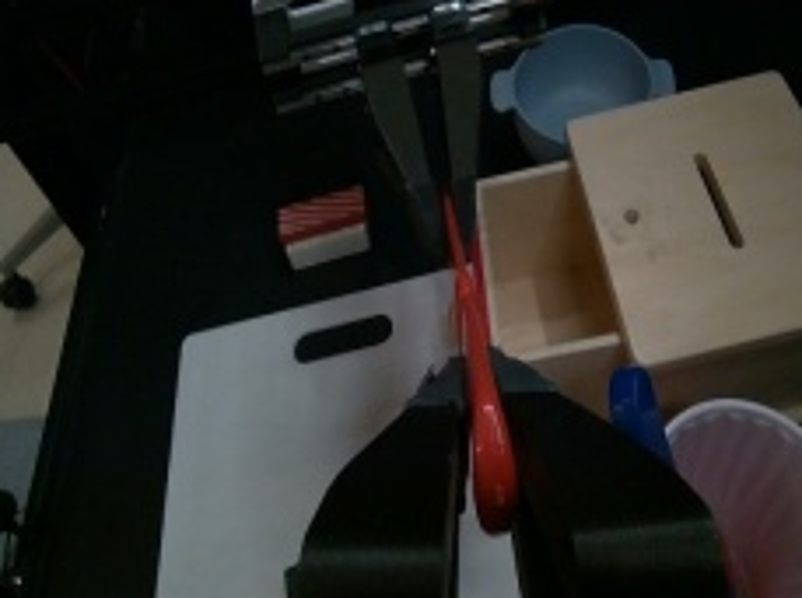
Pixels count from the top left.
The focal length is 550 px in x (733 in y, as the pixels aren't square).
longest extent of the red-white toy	3 in
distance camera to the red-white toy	19 in
